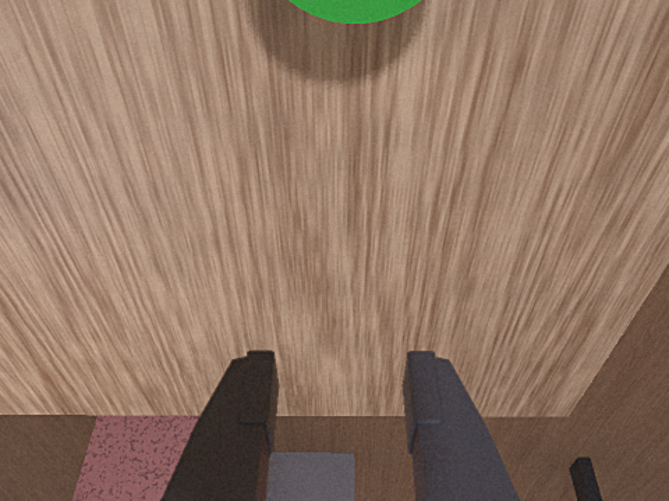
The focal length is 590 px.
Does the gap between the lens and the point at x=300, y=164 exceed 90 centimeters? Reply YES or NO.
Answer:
NO
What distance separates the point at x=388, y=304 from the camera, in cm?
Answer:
~62.1 centimeters
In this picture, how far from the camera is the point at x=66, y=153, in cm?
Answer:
~47.5 centimeters
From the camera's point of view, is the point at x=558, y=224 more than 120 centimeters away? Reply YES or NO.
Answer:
NO
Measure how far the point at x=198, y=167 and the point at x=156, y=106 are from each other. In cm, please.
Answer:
~6.3 centimeters
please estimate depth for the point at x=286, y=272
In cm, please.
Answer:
~58.3 centimeters
